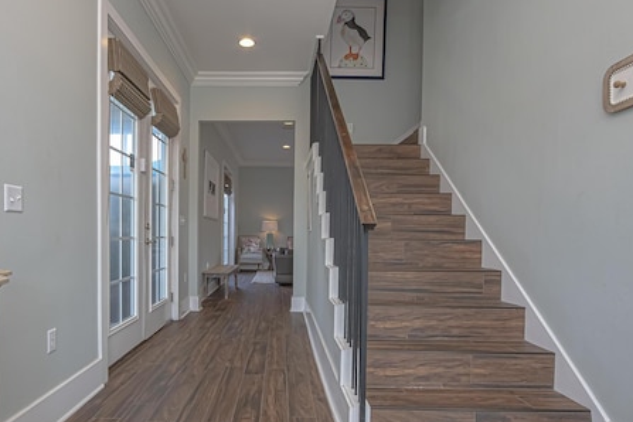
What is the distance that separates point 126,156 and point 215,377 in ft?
6.05

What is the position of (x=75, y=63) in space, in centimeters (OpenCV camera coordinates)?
(-131, -80, 207)

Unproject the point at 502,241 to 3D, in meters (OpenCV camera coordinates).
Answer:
(1.19, 0.21, 2.76)

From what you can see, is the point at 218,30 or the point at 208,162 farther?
the point at 208,162

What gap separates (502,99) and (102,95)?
100 inches

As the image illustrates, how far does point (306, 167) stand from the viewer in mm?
4617

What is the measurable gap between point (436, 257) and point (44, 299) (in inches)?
96.4

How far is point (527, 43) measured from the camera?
102 inches

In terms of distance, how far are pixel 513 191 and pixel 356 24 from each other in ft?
11.0

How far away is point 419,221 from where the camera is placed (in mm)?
3231

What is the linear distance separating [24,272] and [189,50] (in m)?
3.31

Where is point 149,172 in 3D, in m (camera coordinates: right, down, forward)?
(-1.52, -0.35, 3.46)

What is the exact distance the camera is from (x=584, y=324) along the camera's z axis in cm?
202

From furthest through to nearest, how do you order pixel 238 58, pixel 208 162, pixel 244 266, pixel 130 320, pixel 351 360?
pixel 244 266 > pixel 208 162 > pixel 238 58 > pixel 130 320 > pixel 351 360

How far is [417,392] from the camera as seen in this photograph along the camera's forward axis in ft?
6.51

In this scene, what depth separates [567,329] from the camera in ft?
6.96

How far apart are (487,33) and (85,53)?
2675 millimetres

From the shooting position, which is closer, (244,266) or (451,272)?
(451,272)

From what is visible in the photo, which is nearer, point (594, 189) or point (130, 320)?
point (594, 189)

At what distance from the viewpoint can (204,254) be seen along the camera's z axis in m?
5.78

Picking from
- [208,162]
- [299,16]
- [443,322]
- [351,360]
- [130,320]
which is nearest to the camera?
[351,360]

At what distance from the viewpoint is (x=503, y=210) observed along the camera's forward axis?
276cm

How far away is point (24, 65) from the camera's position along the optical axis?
5.41 ft
